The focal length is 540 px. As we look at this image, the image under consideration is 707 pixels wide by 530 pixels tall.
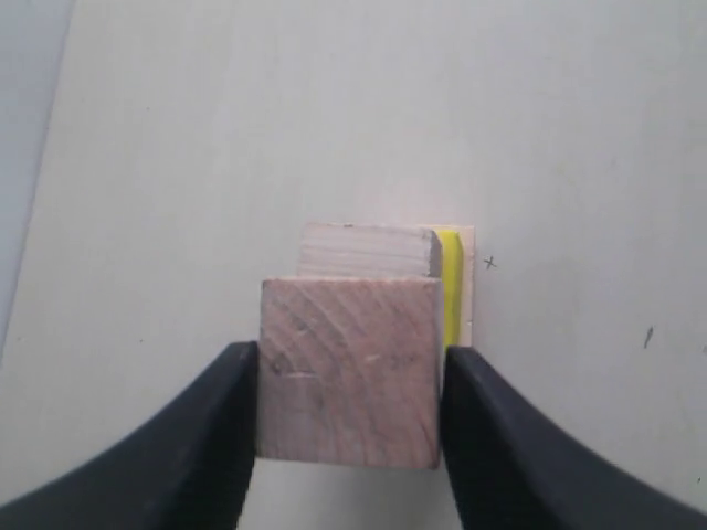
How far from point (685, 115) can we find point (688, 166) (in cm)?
3.4

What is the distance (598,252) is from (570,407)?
3.98 inches

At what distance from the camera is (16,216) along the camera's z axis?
1.468 feet

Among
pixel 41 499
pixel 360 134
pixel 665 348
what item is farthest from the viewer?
pixel 360 134

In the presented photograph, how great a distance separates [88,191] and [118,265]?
7.0cm

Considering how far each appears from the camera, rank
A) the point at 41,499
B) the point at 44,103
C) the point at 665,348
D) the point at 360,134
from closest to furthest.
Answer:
the point at 41,499 < the point at 665,348 < the point at 360,134 < the point at 44,103

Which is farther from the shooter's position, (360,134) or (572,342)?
(360,134)

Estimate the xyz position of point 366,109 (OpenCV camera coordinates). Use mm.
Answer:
(11, -98, 408)

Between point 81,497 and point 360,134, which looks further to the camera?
point 360,134

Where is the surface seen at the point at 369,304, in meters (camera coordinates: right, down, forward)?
(0.004, 0.013, 0.110)

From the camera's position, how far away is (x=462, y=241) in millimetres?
298

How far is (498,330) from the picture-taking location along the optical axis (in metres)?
0.362

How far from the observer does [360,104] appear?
40.9 cm

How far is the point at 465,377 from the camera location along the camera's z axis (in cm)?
10.7

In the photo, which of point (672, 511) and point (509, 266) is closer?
point (672, 511)

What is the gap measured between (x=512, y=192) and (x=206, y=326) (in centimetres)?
24.2

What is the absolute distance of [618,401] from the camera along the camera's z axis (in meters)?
0.340

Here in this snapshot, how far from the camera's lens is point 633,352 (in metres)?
0.343

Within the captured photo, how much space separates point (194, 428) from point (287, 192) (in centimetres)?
33.6

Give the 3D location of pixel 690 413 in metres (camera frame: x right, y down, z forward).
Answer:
(0.204, 0.104, 0.331)

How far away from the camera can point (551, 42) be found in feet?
1.265

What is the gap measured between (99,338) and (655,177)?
416 mm

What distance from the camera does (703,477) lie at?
32.4 centimetres
